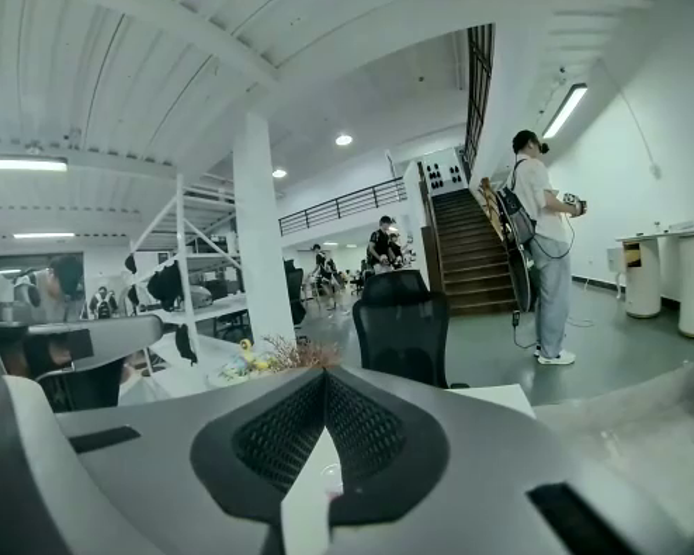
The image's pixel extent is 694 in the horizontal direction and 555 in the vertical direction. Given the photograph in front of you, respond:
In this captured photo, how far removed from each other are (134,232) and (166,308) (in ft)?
12.44

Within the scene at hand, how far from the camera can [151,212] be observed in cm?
278.0

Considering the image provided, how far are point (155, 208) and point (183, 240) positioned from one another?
2.85 m

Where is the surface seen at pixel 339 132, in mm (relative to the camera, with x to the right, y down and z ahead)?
(-171, -4198, 5369)

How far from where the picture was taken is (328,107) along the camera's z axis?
4305 mm

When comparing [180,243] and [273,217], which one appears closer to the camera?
[180,243]

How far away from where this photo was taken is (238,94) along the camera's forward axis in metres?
1.31

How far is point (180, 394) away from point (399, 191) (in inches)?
258.60

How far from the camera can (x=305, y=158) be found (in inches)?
248.61

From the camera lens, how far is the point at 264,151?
59.03 inches

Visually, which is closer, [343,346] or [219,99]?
[219,99]

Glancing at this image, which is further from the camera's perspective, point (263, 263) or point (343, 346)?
point (343, 346)

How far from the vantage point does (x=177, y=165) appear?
1.95m

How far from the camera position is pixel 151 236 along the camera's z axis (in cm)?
159.2

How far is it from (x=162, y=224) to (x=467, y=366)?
2.93 meters

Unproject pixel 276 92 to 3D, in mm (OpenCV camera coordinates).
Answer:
(-522, -1414, 1223)

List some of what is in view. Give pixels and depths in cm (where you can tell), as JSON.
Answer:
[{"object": "person", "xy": [545, 249]}, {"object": "black office chair", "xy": [401, 319], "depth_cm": 108.0}]

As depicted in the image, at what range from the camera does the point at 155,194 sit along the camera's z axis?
229.4cm
